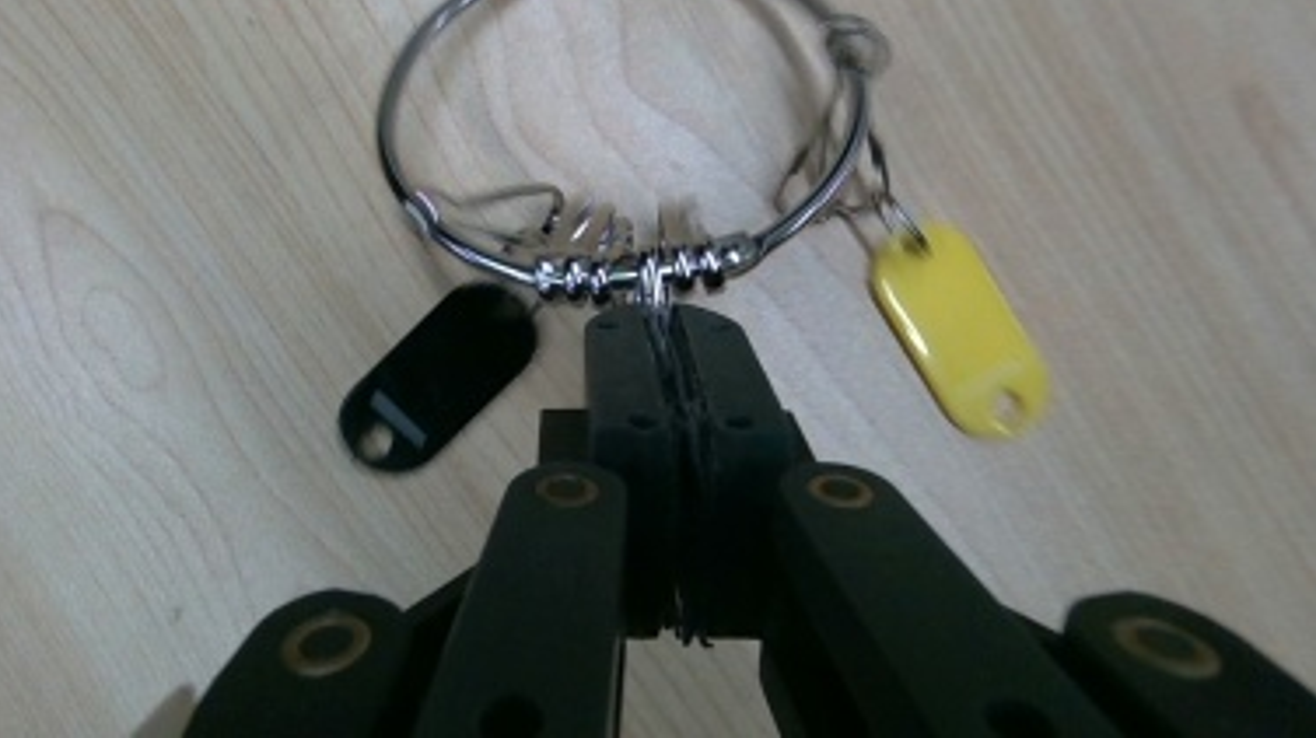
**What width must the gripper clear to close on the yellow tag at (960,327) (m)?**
0.024 m

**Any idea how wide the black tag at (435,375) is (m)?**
0.022 m

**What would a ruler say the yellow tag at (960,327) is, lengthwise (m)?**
0.047 m

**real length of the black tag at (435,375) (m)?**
0.047 m

